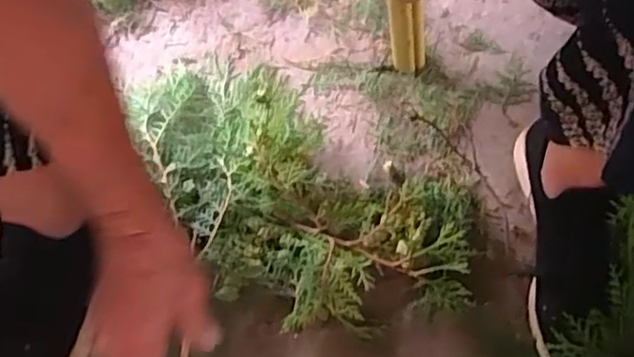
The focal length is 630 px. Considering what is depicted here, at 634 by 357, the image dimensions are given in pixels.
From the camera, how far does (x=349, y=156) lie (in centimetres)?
59.6

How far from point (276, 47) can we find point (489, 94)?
222 millimetres

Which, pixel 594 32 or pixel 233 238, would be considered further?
pixel 233 238

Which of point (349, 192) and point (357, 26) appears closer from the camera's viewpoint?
point (349, 192)

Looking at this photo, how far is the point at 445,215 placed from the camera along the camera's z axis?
536 millimetres

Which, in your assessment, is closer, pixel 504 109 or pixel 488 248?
pixel 488 248

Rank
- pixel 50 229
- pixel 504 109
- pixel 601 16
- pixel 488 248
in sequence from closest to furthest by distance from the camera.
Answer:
pixel 601 16
pixel 50 229
pixel 488 248
pixel 504 109

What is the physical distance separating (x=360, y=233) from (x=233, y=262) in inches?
4.32

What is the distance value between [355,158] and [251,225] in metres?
0.12

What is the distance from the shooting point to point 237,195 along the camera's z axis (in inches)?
22.24

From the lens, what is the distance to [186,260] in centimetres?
40.1

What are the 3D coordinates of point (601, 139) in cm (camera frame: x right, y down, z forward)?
(18.8, -2.6, 40.9)

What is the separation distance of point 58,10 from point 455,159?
14.67 inches

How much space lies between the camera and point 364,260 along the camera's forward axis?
526 millimetres

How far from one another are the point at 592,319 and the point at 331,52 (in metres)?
0.35

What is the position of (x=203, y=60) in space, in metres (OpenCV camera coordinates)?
(-0.117, -0.123, 0.650)

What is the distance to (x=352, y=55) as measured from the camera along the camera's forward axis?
2.098ft

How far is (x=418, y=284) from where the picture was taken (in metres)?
0.53

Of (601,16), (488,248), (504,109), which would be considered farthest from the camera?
(504,109)

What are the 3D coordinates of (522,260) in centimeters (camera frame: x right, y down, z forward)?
(17.6, 6.9, 53.5)

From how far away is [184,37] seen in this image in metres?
0.66

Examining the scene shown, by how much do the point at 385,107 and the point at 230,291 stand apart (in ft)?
0.76

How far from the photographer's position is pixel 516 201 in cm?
56.5
